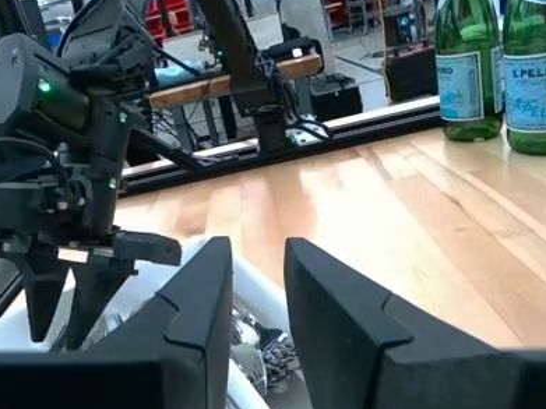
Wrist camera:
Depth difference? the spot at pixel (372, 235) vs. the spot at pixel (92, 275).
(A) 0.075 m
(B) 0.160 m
B
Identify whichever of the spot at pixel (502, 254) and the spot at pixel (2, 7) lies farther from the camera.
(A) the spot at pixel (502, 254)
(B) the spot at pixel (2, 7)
B
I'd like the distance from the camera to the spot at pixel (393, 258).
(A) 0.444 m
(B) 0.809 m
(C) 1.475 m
A
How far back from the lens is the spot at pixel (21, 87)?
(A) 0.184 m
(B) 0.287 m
B
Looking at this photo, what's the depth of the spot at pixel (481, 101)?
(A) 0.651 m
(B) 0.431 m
A
